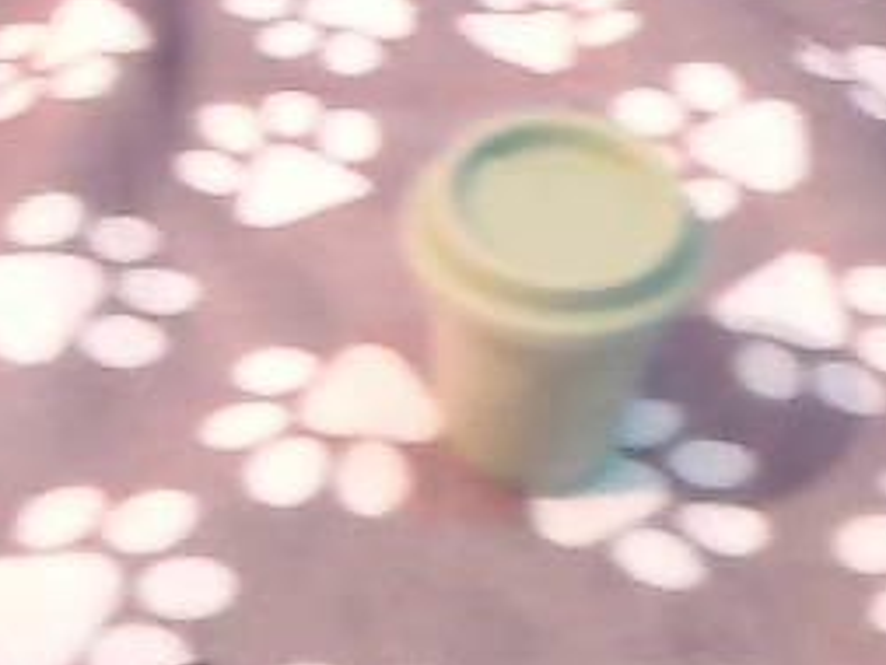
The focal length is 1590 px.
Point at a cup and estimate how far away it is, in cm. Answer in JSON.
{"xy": [551, 239], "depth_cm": 18.7}
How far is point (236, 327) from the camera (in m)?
0.23
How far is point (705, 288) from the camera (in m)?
0.24
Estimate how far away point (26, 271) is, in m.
0.23
